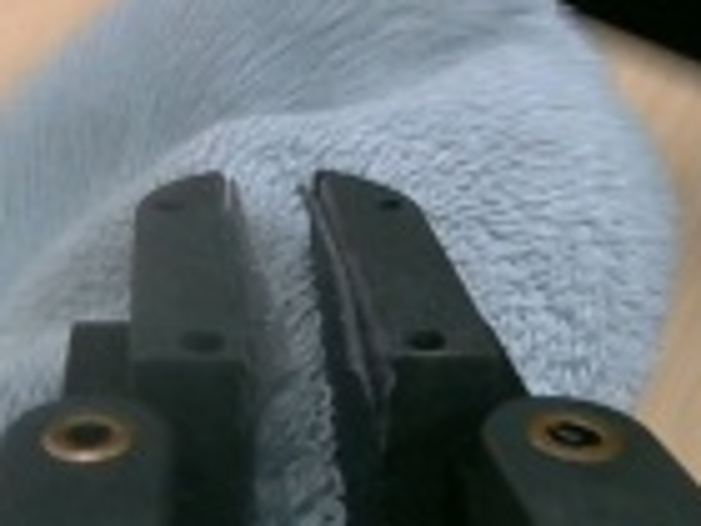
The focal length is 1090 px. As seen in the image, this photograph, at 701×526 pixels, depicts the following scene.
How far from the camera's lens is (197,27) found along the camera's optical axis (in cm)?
17.9

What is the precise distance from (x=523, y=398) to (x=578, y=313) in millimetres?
45

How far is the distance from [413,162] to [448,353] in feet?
0.19

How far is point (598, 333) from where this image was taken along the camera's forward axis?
0.12m

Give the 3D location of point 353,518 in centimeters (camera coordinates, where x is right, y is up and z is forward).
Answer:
(0.0, -2.1, 9.2)

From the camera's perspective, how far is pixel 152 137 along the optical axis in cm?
17.6

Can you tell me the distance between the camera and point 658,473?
72 mm

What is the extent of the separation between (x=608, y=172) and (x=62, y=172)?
8.7cm

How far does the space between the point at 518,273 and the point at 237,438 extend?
0.167ft

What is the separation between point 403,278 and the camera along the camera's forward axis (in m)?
0.09

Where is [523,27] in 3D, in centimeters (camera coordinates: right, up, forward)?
(2.5, 3.6, 16.8)

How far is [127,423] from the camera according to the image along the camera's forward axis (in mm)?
71

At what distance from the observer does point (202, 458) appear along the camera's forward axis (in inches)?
3.14

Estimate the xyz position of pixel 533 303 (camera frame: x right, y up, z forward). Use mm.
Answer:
(19, -4, 120)

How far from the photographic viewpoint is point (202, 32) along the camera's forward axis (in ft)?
0.59

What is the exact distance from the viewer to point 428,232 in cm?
9.9

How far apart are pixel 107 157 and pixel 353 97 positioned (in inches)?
1.63
